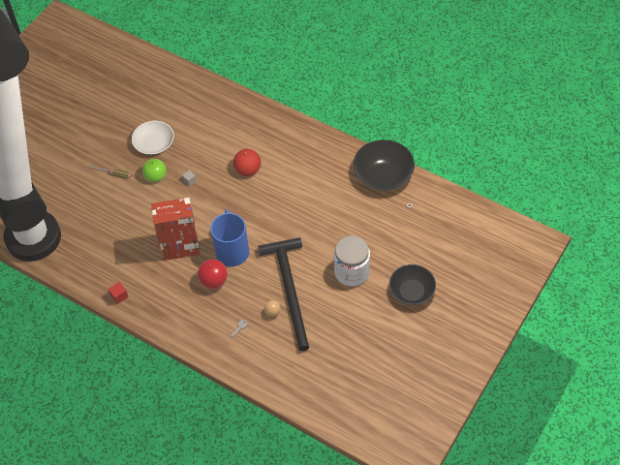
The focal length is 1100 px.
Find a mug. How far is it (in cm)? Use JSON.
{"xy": [225, 237], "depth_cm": 280.8}
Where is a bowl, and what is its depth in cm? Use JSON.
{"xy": [152, 138], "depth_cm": 300.3}
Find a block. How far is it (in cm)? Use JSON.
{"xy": [118, 293], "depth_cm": 270.6}
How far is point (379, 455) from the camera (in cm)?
248.9
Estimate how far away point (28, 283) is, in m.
3.611
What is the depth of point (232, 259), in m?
2.746
